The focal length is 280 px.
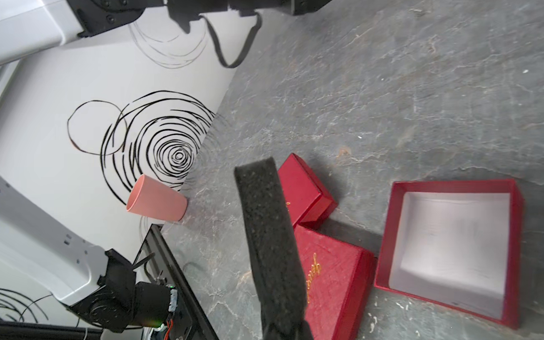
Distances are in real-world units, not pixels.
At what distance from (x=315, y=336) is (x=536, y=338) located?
14.2cm

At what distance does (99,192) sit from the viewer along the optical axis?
0.70 metres

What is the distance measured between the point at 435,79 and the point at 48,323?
916 mm

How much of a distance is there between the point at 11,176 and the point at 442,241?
787 mm

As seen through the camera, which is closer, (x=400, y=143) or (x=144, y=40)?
(x=400, y=143)

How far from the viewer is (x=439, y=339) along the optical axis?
0.614 ft

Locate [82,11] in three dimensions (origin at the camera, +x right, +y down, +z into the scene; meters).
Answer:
(-0.151, -0.119, 0.235)

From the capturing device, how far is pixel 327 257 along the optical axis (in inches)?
9.61

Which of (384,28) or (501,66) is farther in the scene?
(384,28)

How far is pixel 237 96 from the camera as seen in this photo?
26.12 inches

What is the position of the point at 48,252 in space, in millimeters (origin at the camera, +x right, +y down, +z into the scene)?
(-266, 93, 347)

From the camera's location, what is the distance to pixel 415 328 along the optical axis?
7.94 inches

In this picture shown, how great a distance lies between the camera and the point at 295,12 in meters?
0.27

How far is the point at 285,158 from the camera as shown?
418 millimetres

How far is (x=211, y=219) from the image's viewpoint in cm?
52.0

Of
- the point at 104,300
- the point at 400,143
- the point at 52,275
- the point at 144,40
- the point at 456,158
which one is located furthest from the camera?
the point at 144,40

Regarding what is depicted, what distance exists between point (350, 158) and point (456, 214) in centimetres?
12.9

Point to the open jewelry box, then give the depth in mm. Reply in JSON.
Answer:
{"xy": [452, 247], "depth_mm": 203}
